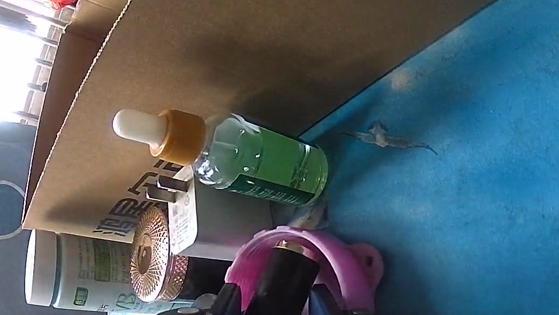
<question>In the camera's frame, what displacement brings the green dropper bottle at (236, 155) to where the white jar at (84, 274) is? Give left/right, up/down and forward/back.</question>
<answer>Left by 109 millimetres / down by 67 millimetres / forward by 80 millimetres</answer>
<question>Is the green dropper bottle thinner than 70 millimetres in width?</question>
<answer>Yep</answer>
